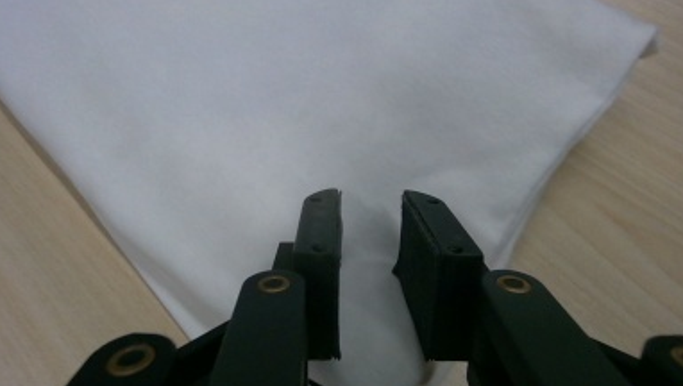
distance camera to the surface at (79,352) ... 4 in
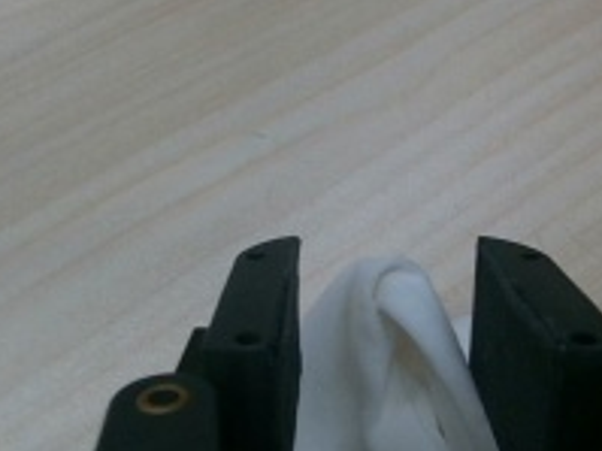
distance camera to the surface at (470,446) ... 5 in
